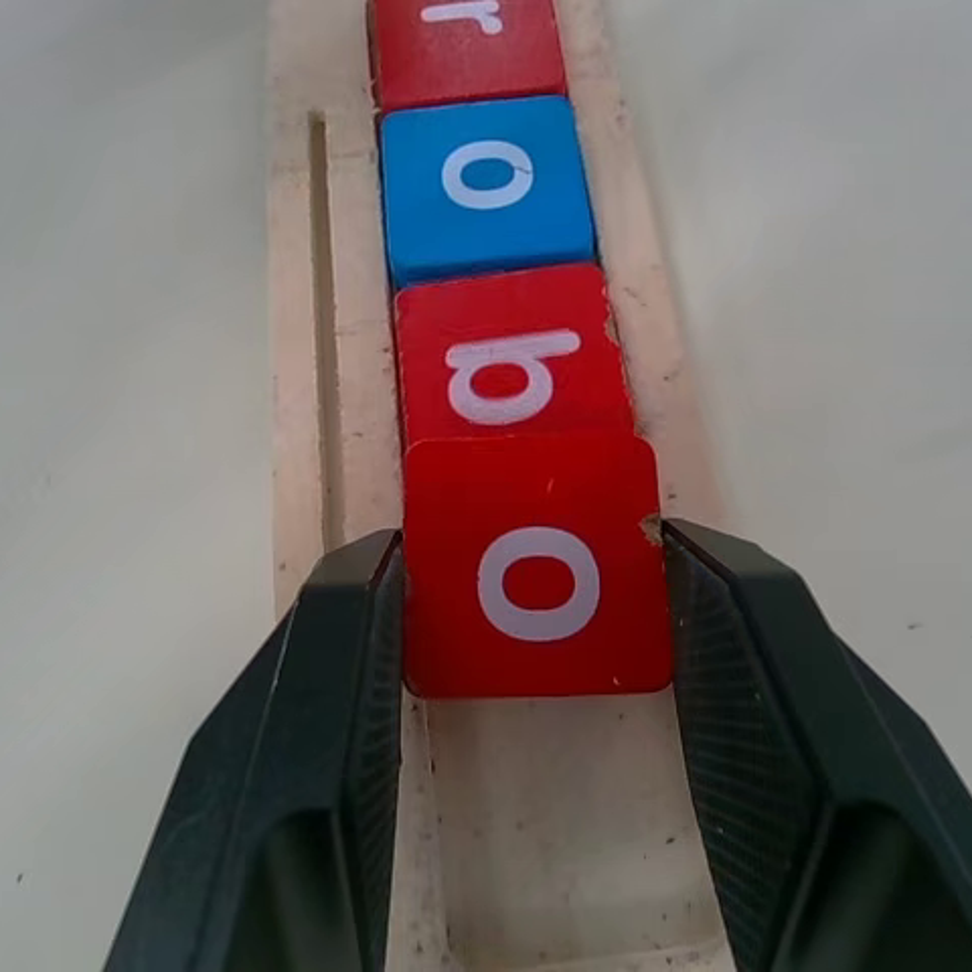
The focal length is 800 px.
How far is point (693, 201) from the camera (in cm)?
15.0
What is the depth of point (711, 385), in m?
0.138
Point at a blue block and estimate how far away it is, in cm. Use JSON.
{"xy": [501, 156], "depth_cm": 12.5}
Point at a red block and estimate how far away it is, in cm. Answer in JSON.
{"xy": [533, 537], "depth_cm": 9.5}
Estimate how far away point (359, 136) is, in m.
0.134
